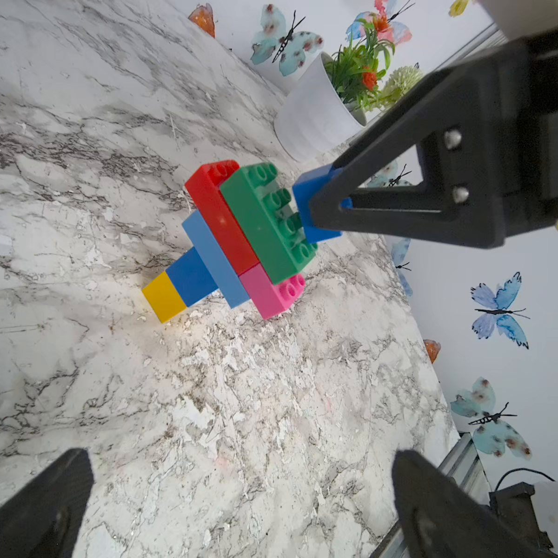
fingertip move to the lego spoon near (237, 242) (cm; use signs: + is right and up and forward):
0.0, 2.9, 10.2
